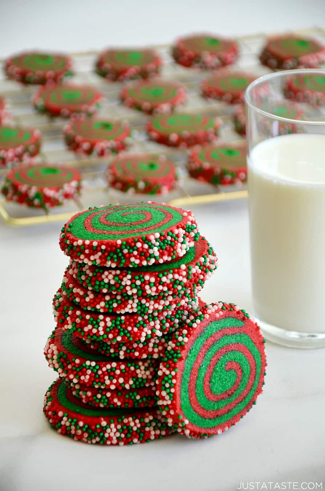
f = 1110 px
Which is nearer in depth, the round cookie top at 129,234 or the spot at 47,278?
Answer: The round cookie top at 129,234
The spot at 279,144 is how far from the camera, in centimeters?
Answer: Approximately 53.6 centimeters
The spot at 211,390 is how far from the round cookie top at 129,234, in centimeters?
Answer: Approximately 7.8 centimeters
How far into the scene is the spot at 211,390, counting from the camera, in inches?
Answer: Approximately 19.2 inches
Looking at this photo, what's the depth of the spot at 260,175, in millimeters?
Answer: Approximately 533 millimeters
